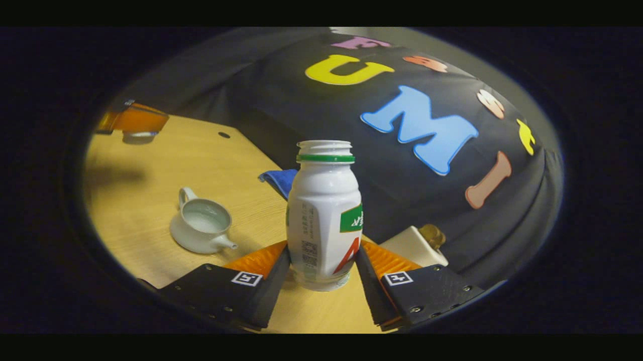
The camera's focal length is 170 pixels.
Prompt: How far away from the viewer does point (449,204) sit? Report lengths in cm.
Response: 41.3 cm

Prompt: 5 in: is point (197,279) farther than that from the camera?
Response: nope

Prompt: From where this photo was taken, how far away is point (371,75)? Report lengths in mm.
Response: 430 mm

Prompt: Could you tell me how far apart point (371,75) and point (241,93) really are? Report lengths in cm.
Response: 56.8 cm

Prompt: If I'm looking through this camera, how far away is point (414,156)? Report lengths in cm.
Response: 44.2 cm

